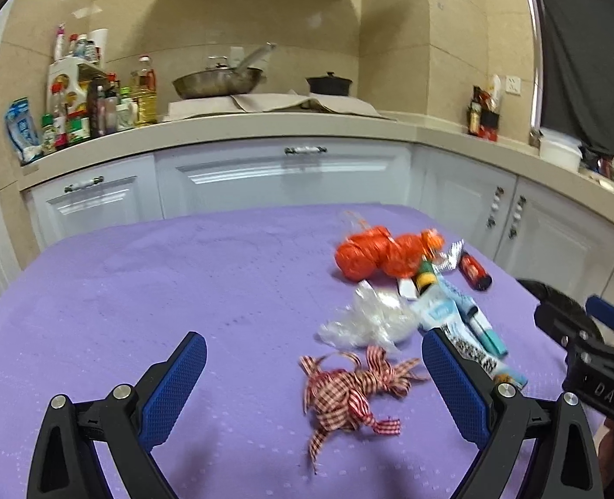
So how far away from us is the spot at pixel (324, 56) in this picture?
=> About 1.062 m
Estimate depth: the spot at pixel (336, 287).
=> About 0.275 m
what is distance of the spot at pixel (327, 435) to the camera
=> About 0.135 m
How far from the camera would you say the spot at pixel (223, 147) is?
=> About 0.602 m
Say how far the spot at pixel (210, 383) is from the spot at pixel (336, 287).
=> About 0.158 m
